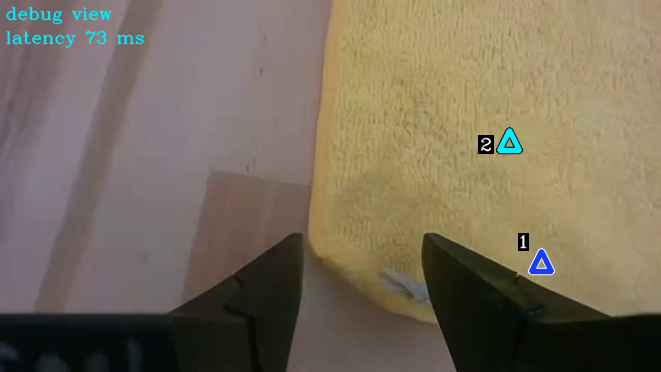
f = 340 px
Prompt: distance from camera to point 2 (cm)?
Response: About 13 centimeters.

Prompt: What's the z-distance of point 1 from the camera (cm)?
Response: About 13 centimeters.

